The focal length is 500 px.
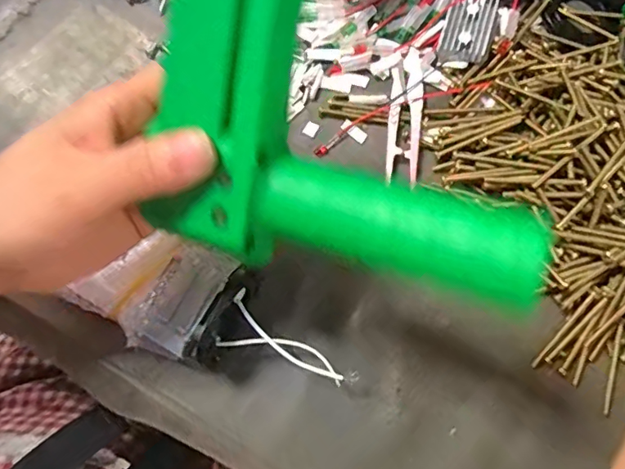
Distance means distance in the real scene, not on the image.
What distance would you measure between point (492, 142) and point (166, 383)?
244 millimetres

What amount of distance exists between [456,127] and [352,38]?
0.092 meters

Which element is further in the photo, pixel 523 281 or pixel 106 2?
pixel 106 2

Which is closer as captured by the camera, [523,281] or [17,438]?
[523,281]

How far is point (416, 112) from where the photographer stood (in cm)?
31.6

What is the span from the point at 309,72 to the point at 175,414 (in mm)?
224

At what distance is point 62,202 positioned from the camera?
0.576 feet

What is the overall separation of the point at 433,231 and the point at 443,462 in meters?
0.190

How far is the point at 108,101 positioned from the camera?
7.57 inches

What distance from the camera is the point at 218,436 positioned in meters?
0.301

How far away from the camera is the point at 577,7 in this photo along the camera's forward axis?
0.336 metres

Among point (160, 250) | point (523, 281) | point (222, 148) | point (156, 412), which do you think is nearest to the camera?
point (523, 281)

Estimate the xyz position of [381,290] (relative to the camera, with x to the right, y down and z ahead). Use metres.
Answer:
(0.042, 0.032, 0.304)

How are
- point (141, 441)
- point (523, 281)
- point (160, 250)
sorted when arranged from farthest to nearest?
point (141, 441) → point (160, 250) → point (523, 281)

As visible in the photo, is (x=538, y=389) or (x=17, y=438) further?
(x=17, y=438)

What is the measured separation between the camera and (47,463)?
11.92 inches

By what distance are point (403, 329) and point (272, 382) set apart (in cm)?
8.3

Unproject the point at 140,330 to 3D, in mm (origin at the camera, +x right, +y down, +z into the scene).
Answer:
(-91, 49, 273)

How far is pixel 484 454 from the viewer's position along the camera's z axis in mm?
299

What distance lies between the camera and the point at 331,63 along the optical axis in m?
0.322

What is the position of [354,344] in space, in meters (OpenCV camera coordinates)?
(0.025, 0.063, 0.300)

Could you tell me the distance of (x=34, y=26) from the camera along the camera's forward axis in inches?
12.72

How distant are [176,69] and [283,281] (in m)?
0.156
